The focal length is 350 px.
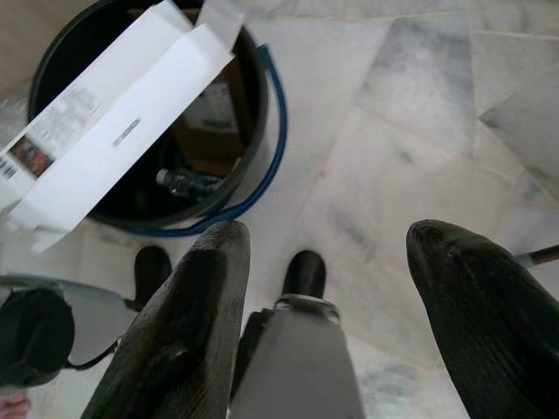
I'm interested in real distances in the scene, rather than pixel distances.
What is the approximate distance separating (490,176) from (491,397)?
2.223ft

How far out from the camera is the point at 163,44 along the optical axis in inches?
15.83

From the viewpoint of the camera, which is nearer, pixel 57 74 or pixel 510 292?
pixel 510 292

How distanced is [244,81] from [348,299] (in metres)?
0.409

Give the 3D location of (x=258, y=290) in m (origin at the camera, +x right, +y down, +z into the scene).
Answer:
(-0.037, 0.159, 0.656)

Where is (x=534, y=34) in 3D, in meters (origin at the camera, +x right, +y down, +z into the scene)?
(0.471, -0.312, 0.657)

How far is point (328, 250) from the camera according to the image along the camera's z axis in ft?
2.129

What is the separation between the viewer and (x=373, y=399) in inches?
24.30

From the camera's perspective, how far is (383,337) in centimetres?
62.4

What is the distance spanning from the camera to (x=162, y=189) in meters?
0.598

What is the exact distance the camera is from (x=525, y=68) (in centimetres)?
65.3

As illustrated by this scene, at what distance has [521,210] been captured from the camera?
0.632 m

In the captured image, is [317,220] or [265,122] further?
[317,220]

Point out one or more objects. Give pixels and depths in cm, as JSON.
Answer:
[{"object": "plastic bottle", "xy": [189, 182], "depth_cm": 56.8}]

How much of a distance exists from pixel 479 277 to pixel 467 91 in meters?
0.706

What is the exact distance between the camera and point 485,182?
641 millimetres

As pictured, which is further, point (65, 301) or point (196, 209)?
point (196, 209)

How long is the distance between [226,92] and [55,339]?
0.355m
